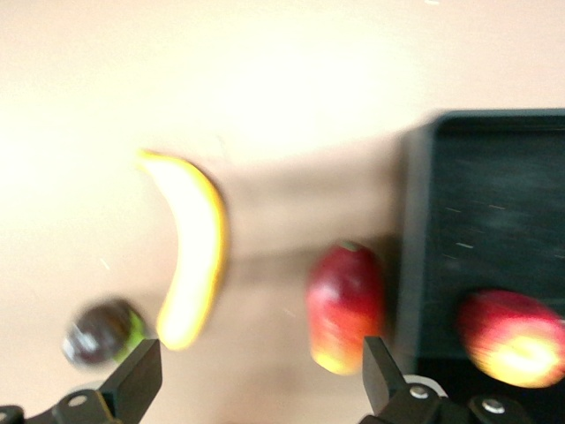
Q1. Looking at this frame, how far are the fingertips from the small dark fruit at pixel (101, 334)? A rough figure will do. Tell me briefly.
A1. About 22 centimeters straight-line.

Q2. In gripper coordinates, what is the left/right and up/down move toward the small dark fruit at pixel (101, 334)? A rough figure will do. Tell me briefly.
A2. Shift 16 centimeters to the left and 6 centimeters down.

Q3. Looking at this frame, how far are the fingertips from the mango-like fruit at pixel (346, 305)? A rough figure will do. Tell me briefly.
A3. About 12 centimeters straight-line.

